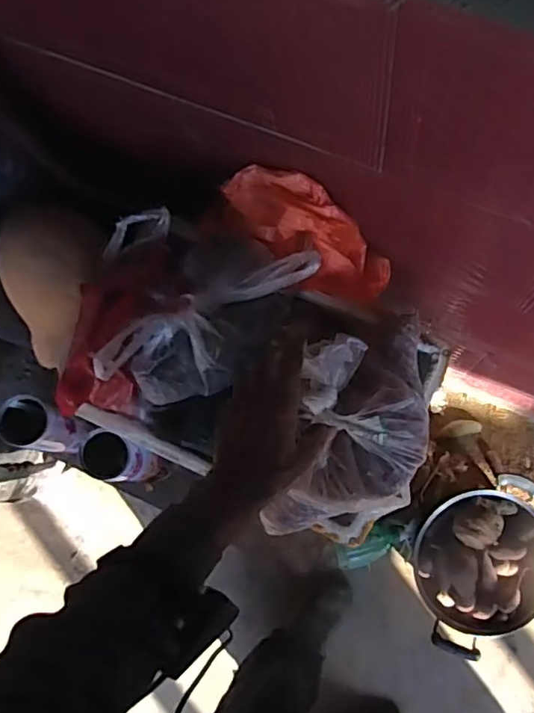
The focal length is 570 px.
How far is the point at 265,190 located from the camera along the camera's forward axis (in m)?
0.644

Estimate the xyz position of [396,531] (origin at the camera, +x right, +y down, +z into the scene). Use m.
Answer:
(0.284, 0.382, 1.182)

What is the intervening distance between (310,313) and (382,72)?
1.122 ft

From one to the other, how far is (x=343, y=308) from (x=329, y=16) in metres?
0.312

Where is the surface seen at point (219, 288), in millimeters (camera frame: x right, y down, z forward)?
(-43, -65, 614)

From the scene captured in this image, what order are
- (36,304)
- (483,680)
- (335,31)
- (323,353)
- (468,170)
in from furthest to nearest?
(483,680) > (36,304) > (323,353) > (468,170) > (335,31)

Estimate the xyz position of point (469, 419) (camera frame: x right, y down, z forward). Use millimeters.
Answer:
(453, 142, 1213)

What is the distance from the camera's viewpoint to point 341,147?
1.751ft

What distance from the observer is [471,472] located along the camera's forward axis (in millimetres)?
1180

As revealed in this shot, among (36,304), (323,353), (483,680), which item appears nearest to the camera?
(323,353)

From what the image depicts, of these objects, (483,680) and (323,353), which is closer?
(323,353)

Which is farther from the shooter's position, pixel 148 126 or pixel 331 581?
pixel 331 581

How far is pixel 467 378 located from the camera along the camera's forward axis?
109.4 cm

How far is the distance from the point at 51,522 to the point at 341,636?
0.673m

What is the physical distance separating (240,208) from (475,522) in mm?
725

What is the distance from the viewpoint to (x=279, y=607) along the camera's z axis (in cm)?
118.2

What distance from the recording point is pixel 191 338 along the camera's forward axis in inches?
23.88

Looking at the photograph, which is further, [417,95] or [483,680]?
[483,680]

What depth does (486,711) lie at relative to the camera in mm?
1107

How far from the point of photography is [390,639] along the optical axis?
46.10 inches

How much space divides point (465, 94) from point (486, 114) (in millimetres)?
23

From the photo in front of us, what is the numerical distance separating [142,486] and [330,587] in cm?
56.9

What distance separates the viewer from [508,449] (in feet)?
3.878
